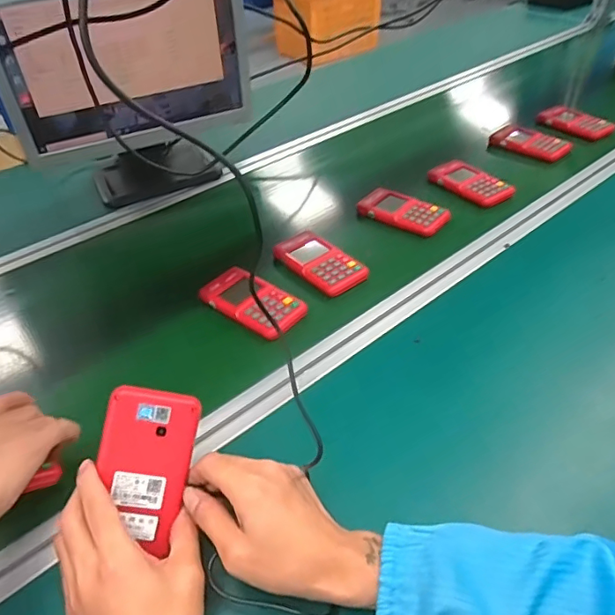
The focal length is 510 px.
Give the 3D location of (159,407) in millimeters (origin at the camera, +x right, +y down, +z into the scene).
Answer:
(-115, 78, 400)

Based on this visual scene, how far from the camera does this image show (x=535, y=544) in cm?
35.7

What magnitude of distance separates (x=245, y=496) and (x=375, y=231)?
0.497m

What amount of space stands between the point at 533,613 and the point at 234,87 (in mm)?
788

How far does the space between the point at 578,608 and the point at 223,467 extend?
0.253 m

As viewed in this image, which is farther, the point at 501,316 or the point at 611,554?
the point at 501,316

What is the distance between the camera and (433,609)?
326 millimetres

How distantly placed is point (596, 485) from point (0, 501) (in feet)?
1.890

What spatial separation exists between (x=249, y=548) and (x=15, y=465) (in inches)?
7.32

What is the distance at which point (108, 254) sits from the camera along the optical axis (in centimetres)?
79.5

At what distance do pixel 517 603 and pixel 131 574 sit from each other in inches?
9.81

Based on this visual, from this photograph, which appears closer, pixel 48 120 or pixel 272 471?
pixel 272 471

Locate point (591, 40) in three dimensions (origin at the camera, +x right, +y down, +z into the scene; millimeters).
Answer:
(736, -692, 1330)

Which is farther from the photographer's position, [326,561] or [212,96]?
[212,96]

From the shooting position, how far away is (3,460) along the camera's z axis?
0.379 m

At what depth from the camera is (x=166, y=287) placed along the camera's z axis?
825 mm

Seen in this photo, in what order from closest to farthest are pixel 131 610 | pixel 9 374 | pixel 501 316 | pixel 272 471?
pixel 131 610
pixel 272 471
pixel 501 316
pixel 9 374

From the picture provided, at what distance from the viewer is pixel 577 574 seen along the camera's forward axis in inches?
13.19

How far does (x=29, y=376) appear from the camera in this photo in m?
0.824

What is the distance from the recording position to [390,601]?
13.31 inches

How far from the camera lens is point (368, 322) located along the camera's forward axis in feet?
2.042

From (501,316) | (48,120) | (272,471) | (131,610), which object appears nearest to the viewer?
(131,610)

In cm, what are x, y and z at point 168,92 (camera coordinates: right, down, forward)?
(-21.4, -33.1, 79.2)
